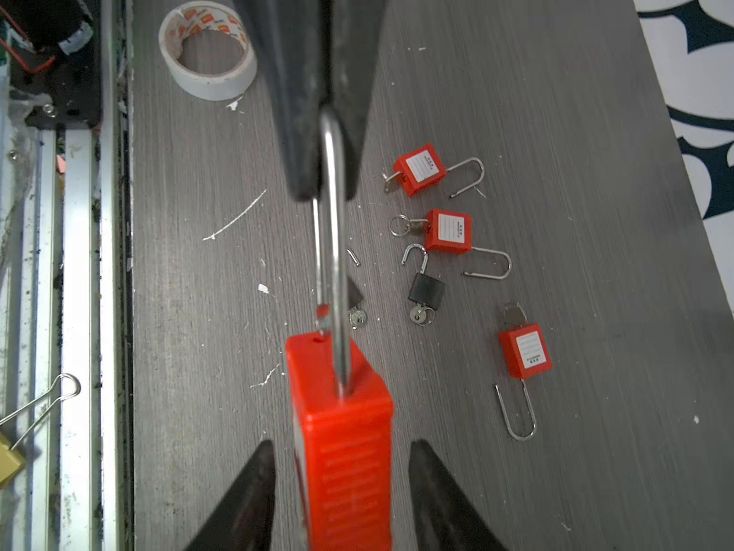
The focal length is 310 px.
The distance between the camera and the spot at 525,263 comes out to 37.7cm.
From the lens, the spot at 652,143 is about 46.8cm away.
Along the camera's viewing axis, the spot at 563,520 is 32.9cm out.
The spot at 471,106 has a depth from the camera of 40.4cm.
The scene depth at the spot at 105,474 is 23.9cm.
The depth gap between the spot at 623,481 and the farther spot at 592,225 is 5.9cm.
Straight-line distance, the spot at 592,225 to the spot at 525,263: 11.7cm.
